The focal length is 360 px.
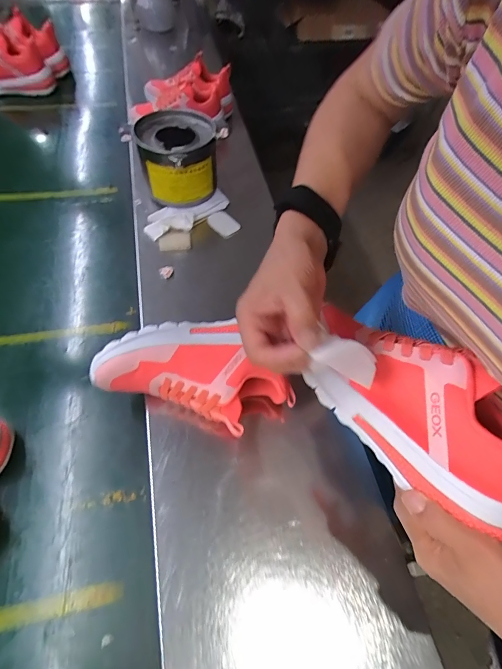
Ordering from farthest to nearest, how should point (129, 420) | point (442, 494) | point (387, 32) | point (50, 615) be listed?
point (129, 420), point (50, 615), point (387, 32), point (442, 494)

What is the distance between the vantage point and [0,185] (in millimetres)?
1175

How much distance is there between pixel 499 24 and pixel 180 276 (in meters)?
0.484

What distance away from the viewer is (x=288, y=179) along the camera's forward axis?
182.3cm

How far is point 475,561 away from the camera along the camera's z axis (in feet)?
0.768

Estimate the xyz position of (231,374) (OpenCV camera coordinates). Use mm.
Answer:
(-22, 47, 422)

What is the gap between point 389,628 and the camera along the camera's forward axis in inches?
14.64

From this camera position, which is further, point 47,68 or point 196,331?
point 47,68

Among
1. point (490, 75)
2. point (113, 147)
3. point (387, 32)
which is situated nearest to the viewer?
point (490, 75)

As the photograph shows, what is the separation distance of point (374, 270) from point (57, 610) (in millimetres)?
694

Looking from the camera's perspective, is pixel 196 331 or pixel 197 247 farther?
pixel 197 247

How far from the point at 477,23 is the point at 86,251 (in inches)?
24.15

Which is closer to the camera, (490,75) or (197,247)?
(490,75)

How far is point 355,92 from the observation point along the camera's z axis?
0.317m

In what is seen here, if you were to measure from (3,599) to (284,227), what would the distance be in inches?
18.77

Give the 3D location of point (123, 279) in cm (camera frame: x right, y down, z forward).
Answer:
(-22.0, -9.6, 62.2)

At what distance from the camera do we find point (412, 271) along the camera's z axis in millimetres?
249

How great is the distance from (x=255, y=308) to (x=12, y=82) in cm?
105.6

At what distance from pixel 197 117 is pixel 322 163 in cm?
46.3

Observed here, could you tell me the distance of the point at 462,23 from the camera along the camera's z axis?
0.679ft

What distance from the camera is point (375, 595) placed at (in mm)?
390

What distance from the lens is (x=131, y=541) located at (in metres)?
0.418

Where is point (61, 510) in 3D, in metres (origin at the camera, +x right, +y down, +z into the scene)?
(-0.226, 0.209, 0.427)
